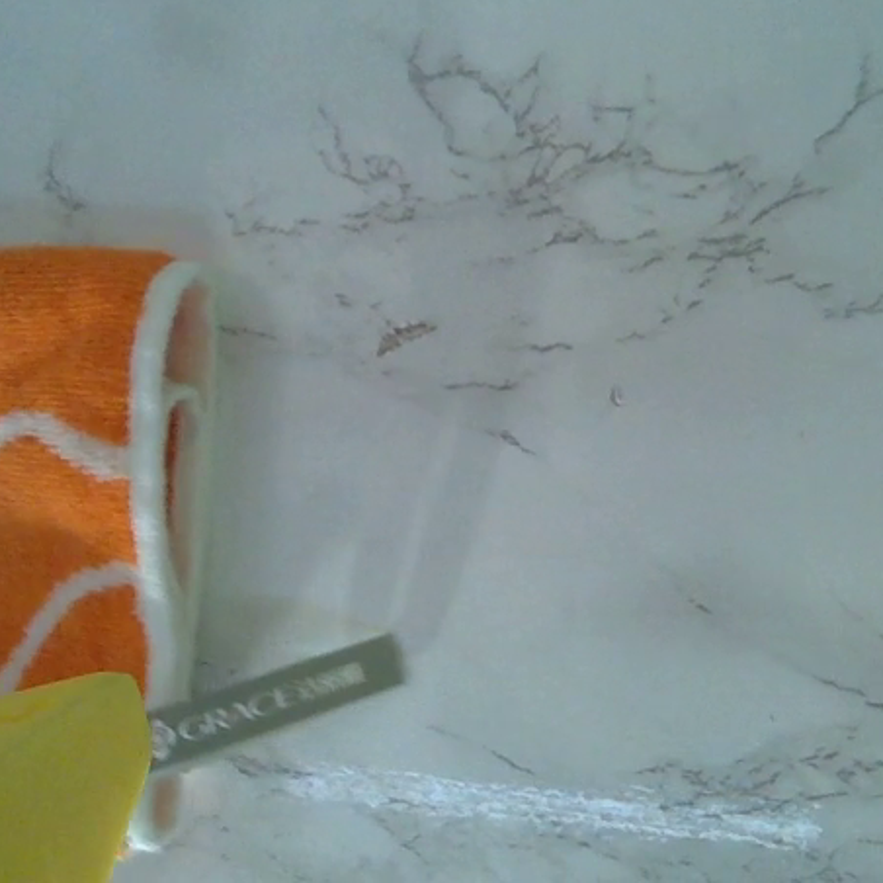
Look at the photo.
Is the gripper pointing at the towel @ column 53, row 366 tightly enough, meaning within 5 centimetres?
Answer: no
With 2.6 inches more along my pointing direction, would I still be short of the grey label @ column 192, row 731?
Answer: no
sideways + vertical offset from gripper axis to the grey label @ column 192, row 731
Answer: 2.8 inches to the left / 2.2 inches down
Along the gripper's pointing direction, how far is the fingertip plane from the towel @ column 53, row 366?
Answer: about 3.4 inches
